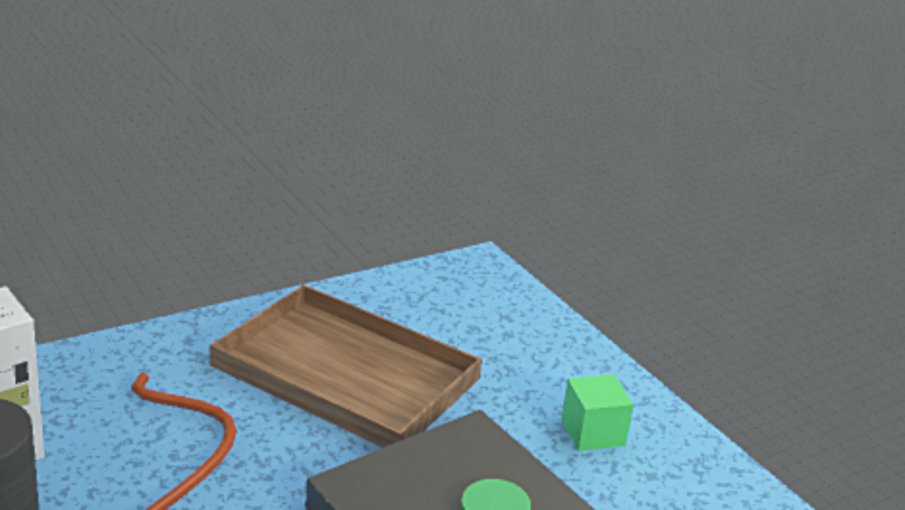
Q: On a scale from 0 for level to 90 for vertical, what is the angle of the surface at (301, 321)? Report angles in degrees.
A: 0 degrees.
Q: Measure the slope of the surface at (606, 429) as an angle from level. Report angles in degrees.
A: 90 degrees.
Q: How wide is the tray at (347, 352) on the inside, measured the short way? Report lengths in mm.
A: 86 mm.
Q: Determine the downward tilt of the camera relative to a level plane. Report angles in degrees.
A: 30 degrees.
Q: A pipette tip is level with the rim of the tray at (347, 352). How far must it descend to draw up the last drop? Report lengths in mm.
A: 13 mm.
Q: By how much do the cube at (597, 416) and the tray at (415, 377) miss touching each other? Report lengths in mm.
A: 58 mm.
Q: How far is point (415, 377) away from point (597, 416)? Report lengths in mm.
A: 118 mm.
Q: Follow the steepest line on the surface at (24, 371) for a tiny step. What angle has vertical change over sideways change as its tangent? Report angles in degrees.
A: 90 degrees.
